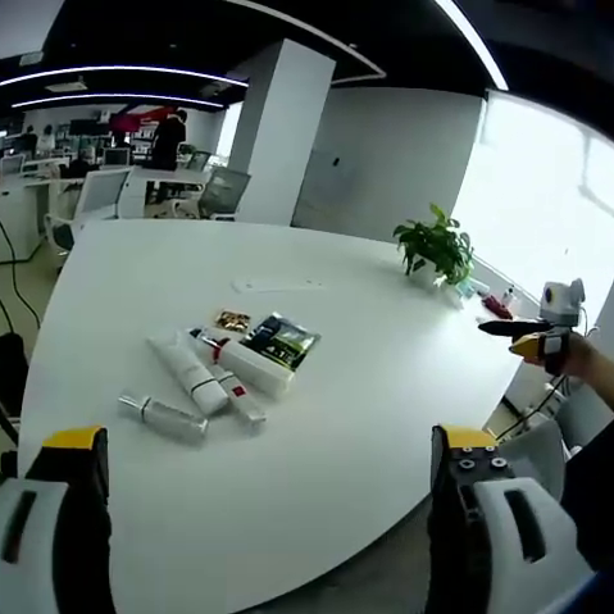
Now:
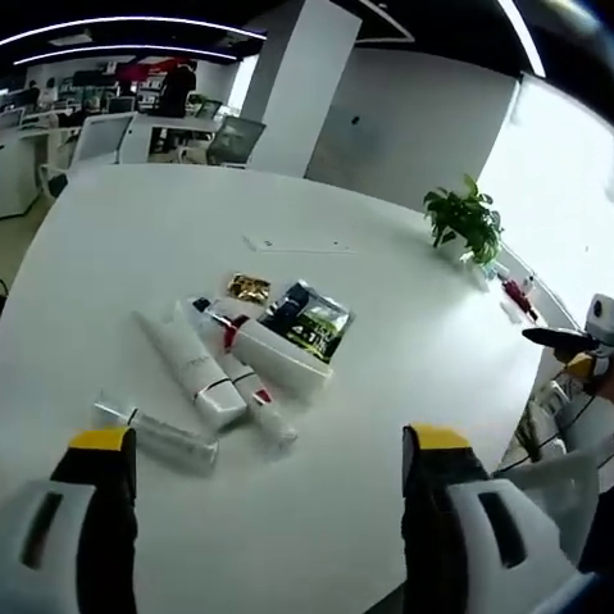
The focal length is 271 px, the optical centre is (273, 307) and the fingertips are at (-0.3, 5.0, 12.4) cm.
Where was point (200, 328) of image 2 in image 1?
[195, 348]
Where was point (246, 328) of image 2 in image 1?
[228, 346]
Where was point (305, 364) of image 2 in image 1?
[273, 372]
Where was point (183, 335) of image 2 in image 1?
[182, 352]
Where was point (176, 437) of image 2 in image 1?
[177, 414]
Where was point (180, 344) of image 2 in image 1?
[179, 358]
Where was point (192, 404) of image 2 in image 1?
[190, 396]
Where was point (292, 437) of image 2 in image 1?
[261, 419]
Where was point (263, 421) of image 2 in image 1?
[239, 407]
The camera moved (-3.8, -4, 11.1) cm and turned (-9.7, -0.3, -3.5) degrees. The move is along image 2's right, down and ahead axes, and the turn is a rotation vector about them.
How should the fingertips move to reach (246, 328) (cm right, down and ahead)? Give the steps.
Match in image 1: (228, 346)
Lens distortion: small
Corrected for the turn = (228, 346) rotated by (9.7, 0.3, 3.5) degrees = (229, 297)
Parallax in y = 297 − 328 = -31 px
Pixels from centre = 297 − 307 = -10 px
Depth = (focal length × move down − pixels from centre × move ahead) / parallax = (271 × (-4) − (-10) × 11.1) / (-31) = (-1084 − (-111)) / (-31) = -973 / (-31) = 31.4 cm
Right of the camera = (x − centre x) × depth / focal length = (246 − 273) × 31.4 / 271 = -3.1 cm
Down from the camera = (y − centre y) × depth / focal length = (328 − 307) × 31.4 / 271 = 2.4 cm
From the fingertips = (right, down, depth) − fingertips = (-3.1, 2.4, 31.4) − (-0.3, 5.0, 12.4) = (-2.8, -2.6, 19.0) cm
Between the fingers? no
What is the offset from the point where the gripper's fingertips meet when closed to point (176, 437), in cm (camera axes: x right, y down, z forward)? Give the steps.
Match in image 1: (177, 414)
Lens distortion: noticeable, but triangulation still works here
Corrected for the turn = (177, 414) rotated by (9.7, 0.3, 3.5) degrees = (178, 358)
Parallax in y = 358 − 437 = -79 px
Pixels from centre = 358 − 307 = 51 px
Depth = (focal length × move down − pixels from centre × move ahead) / parallax = (271 × (-4) − 51 × 11.1) / (-79) = (-1084 − 566.1) / (-79) = -1650.1 / (-79) = 20.9 cm
Right of the camera ≈ -8.6 cm
Down from the camera ≈ 11.5 cm
From the fingertips = (right, down, depth) − fingertips = (-8.6, 11.5, 20.9) − (-0.3, 5.0, 12.4) = (-8.3, 6.5, 8.5) cm
Between the fingers? no
